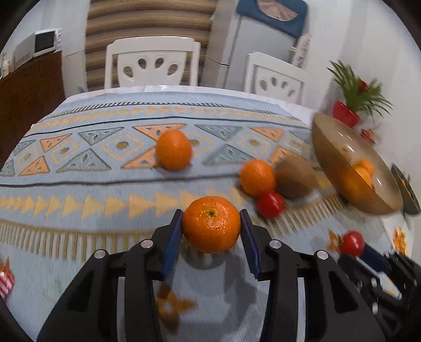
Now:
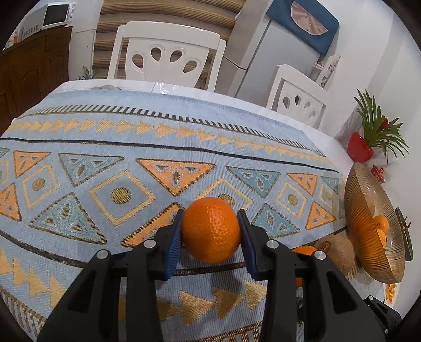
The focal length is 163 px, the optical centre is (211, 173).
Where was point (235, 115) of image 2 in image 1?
[209, 98]
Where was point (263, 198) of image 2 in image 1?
[225, 141]
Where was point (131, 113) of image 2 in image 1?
[128, 104]
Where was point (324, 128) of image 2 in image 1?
[307, 103]
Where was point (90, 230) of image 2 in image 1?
[101, 164]
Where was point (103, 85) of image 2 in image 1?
[102, 94]
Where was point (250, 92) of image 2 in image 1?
[234, 84]
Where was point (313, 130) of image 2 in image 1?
[291, 104]
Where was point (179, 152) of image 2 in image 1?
[161, 120]
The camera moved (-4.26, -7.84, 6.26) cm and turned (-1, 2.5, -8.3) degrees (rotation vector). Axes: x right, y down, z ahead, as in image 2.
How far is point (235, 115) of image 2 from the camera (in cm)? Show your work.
Same point in image 1: (209, 98)
Lens distortion: too large to triangulate
Depth by eye ≈ 31.4 cm
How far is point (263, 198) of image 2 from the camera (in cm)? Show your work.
Same point in image 1: (225, 141)
Lens distortion: small
Corrected for the turn = (225, 141) rotated by (1, -2.5, 8.3) degrees = (223, 140)
Parallax in y = 140 - 198 = -58 px
Pixels from centre = 140 - 173 = -33 px
Depth = (focal length × move down - pixels from centre × move ahead) / parallax = (163 × (-7.84) - (-33) × 6.26) / (-58) = (-1277.92 - (-206.58)) / (-58) = -1071.34 / (-58) = 18.5 cm
